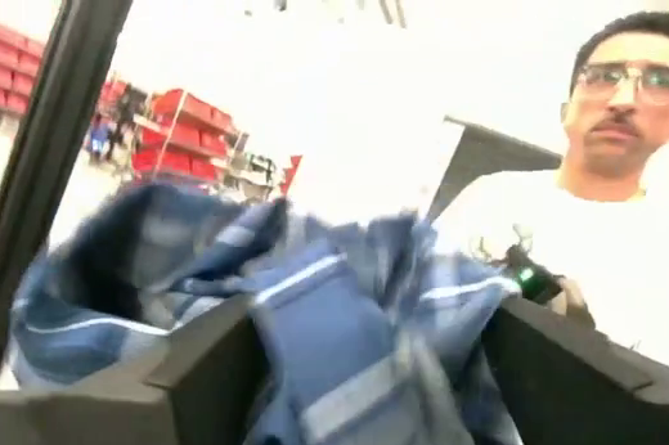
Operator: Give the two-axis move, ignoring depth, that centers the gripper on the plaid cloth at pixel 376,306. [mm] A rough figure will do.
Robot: Approximately 3 mm left and 12 mm up.
